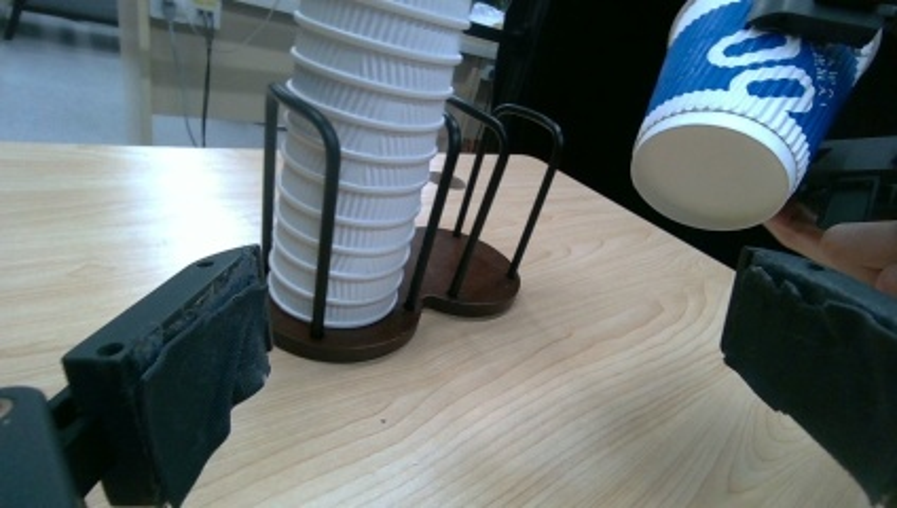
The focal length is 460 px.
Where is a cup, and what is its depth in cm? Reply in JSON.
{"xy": [752, 89], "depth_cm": 15.7}
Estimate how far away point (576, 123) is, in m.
1.469
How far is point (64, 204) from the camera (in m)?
0.306
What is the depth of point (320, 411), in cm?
22.0
